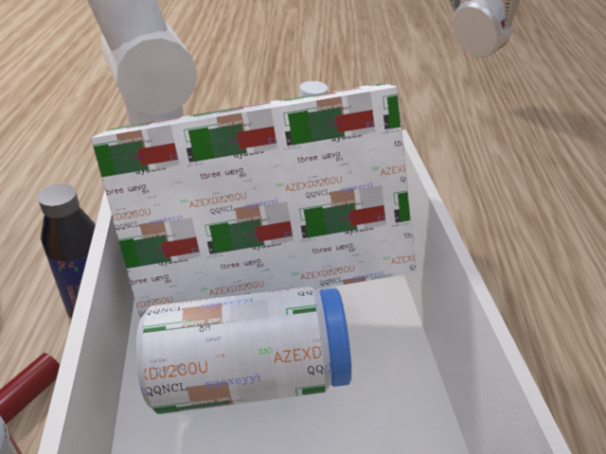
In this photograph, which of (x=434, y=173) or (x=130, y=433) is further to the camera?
(x=434, y=173)

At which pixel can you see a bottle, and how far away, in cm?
(65, 239), 46.4 cm

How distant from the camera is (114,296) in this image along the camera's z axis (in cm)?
46.1

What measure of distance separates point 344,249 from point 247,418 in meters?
0.161

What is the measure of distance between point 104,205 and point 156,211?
5.9 centimetres

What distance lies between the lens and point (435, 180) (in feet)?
2.404

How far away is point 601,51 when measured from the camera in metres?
1.101

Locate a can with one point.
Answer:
(481, 26)

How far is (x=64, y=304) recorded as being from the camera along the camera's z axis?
518mm

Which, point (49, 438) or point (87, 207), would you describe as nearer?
point (49, 438)

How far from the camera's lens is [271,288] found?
18.53 inches

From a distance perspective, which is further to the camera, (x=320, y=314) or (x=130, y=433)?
(x=130, y=433)

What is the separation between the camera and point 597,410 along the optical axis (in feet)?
1.562

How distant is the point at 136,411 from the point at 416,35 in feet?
3.082

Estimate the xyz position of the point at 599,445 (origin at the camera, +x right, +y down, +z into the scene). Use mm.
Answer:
(243, 180, 451)

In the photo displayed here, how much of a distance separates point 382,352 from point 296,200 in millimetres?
170

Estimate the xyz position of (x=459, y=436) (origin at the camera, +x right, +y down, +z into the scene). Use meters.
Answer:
(0.128, 0.171, 0.449)

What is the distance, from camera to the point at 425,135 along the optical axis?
0.820m

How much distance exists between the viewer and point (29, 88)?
0.883 meters
